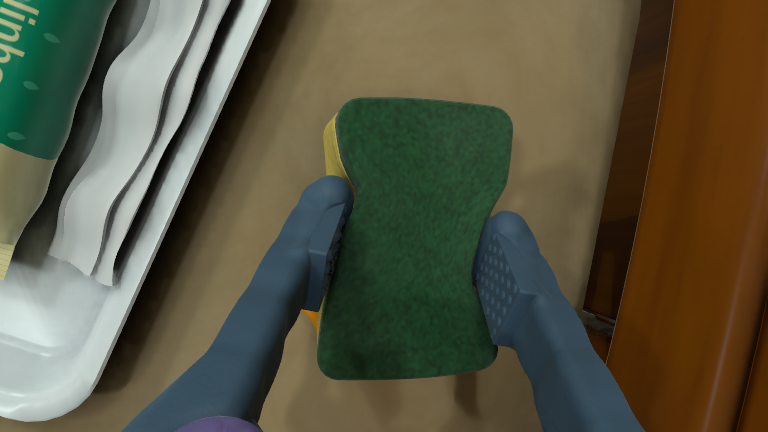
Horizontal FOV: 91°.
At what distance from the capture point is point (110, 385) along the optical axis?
16.9 cm

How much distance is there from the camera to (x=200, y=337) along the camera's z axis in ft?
0.573

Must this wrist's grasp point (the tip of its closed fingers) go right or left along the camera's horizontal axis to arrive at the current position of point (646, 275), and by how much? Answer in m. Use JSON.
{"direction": "right", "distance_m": 0.097}

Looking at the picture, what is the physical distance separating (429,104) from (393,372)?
91mm

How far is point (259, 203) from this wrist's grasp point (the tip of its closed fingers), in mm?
82

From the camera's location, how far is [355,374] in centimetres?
12.5

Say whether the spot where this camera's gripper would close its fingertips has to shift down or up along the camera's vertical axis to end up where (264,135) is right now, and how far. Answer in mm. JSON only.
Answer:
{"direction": "up", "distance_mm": 43}

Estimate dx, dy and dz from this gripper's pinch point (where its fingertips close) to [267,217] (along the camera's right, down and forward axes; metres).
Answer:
(-0.066, -0.005, 0.042)

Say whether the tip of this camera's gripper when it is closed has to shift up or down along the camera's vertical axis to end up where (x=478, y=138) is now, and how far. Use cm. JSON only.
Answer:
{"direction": "up", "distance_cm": 3.2}

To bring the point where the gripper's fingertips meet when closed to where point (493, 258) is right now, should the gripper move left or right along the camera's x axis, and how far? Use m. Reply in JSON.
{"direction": "right", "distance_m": 0.025}

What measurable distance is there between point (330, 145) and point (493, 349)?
91 millimetres

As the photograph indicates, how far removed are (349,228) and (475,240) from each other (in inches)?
1.69

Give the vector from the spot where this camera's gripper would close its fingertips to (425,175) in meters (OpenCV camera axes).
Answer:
(0.003, -0.019, -0.008)

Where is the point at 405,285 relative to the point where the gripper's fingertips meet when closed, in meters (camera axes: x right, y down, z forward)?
(-0.003, 0.018, -0.008)

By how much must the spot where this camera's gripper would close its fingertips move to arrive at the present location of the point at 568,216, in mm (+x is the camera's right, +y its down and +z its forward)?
(89, -5, 67)

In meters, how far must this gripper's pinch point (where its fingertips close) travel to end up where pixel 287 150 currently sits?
0.080

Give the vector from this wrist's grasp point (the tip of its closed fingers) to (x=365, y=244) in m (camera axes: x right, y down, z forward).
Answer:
(-0.017, 0.004, -0.013)

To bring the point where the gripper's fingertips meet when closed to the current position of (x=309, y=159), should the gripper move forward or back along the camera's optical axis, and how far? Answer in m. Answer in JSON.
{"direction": "forward", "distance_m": 0.045}

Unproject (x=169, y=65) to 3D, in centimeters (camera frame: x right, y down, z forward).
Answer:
(-8.3, -5.8, 14.5)

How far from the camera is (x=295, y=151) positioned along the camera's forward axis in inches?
7.04
